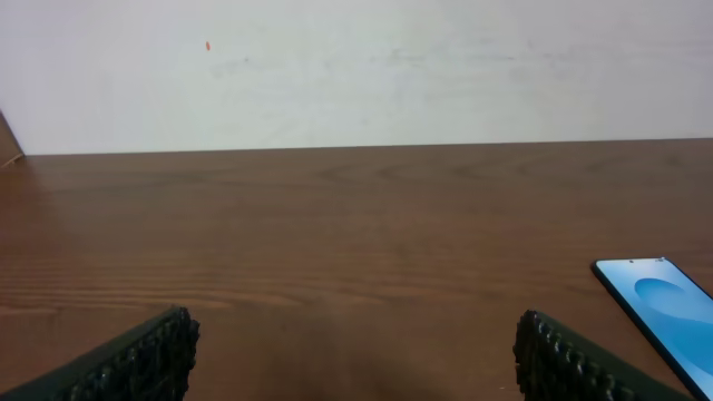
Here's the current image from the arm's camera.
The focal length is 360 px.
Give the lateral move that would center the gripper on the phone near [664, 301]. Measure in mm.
259 to the right

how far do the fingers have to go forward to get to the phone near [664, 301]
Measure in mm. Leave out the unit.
165

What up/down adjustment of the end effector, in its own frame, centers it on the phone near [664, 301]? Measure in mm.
138 down

